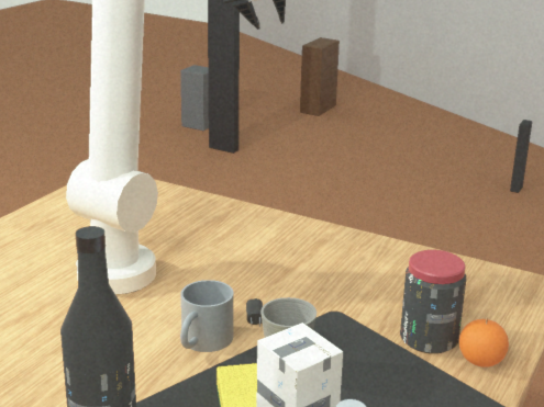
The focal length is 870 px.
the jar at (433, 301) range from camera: 1.21 meters.
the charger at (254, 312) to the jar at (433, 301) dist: 0.27 meters.
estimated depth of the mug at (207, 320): 1.23 meters.
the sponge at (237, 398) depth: 1.09 meters.
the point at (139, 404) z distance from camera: 1.13 meters.
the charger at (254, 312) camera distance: 1.30 meters.
